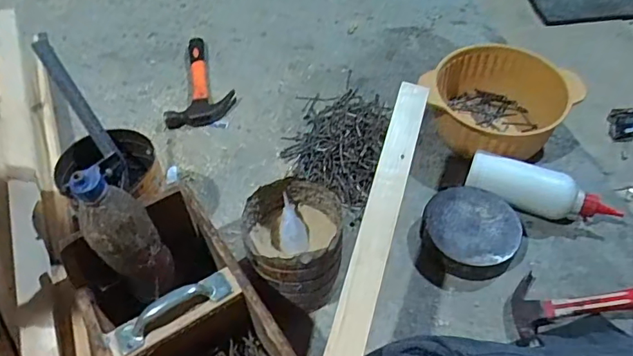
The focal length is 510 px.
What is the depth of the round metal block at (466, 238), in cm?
72.9
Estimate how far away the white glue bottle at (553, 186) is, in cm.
75.2
